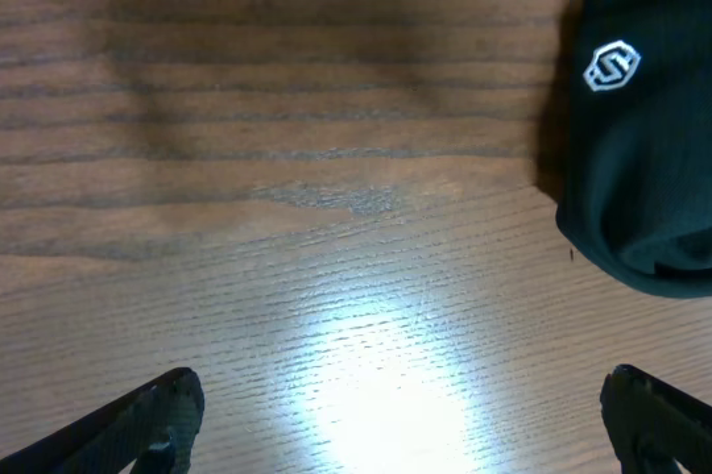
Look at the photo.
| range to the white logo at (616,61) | 16 centimetres |
